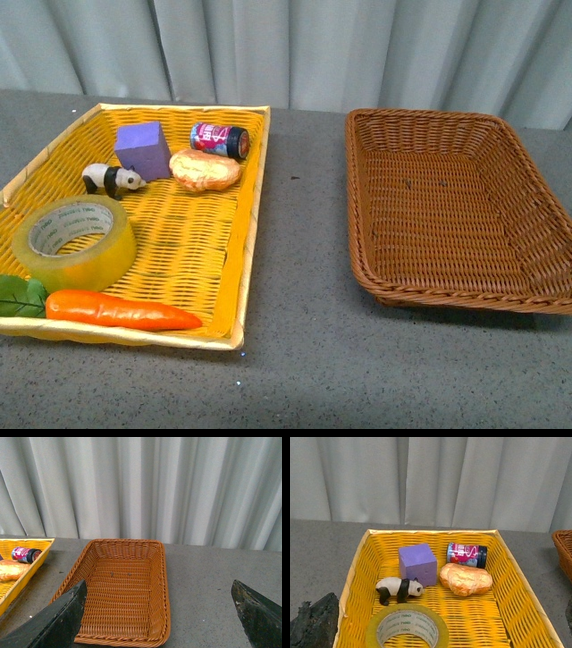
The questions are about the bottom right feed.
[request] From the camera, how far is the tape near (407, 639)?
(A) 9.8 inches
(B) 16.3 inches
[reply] B
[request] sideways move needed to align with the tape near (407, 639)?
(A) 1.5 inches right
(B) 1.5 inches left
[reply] B
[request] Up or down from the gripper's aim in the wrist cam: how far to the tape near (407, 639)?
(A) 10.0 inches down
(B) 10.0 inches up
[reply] A
